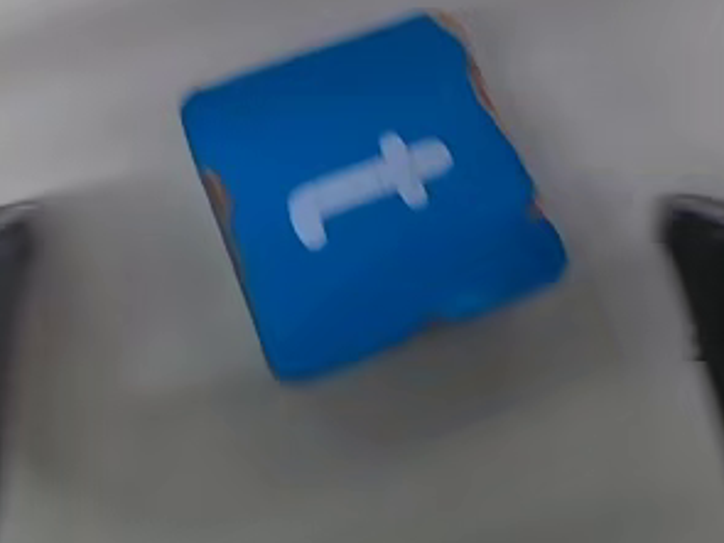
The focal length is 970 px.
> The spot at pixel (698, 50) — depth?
The camera is 11.0 cm from the spot at pixel (698, 50).
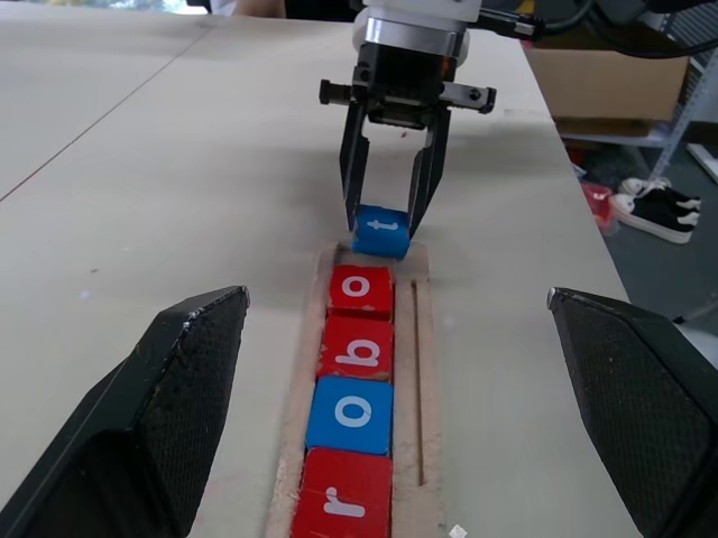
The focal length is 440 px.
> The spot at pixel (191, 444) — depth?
The camera is 7.1 cm from the spot at pixel (191, 444).
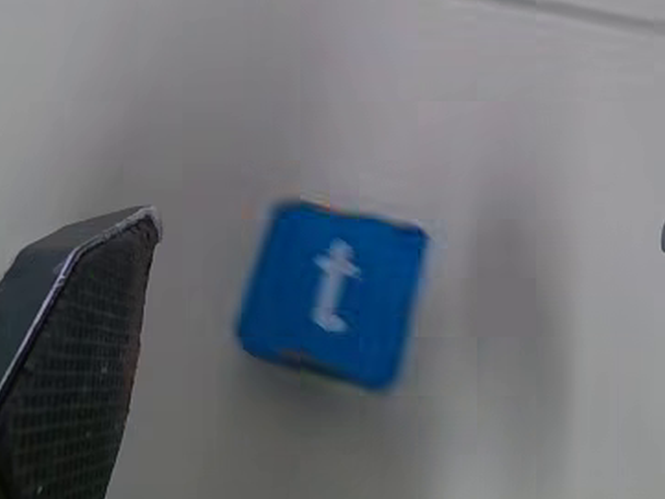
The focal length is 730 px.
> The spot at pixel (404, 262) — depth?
The camera is 13.4 cm from the spot at pixel (404, 262).
